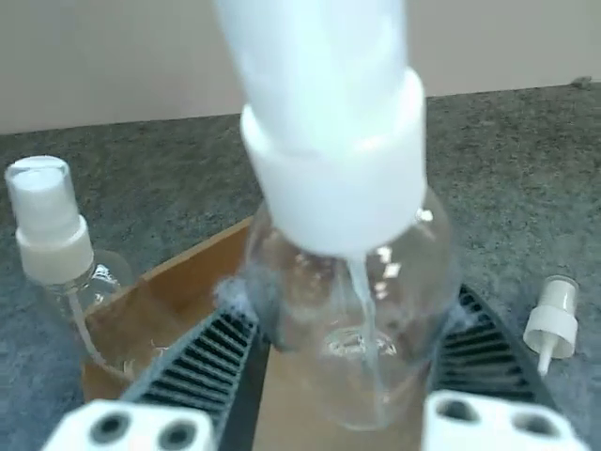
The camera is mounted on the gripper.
Query: What's the camera depth reading for the point at x=109, y=147, in inches? Round it.
Result: Looking through the camera, the point at x=109, y=147 is about 15 inches away.
Query: What's the camera depth reading for the point at x=268, y=433, in inches? Round it.
Result: Looking through the camera, the point at x=268, y=433 is about 8 inches away.
Query: What's the camera depth reading for the point at x=15, y=295, in inches? Round it.
Result: Looking through the camera, the point at x=15, y=295 is about 11 inches away.
Query: What's the camera depth reading for the point at x=49, y=301, in inches? Round it.
Result: Looking through the camera, the point at x=49, y=301 is about 7 inches away.
Query: What's the camera depth reading for the point at x=214, y=159, in inches? Round it.
Result: Looking through the camera, the point at x=214, y=159 is about 14 inches away.
